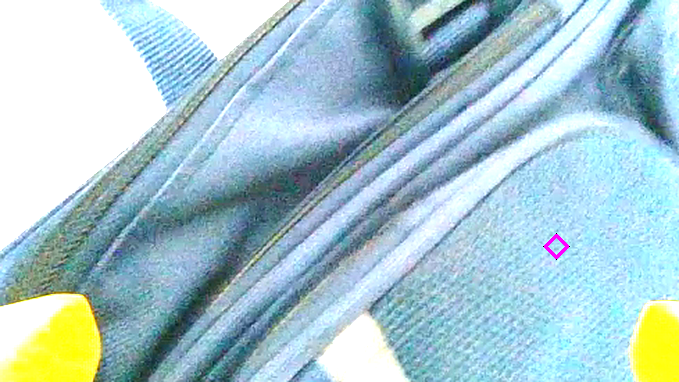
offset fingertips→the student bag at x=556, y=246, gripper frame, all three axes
Right by 4.0 cm, up by 0.1 cm and forward by 2.3 cm
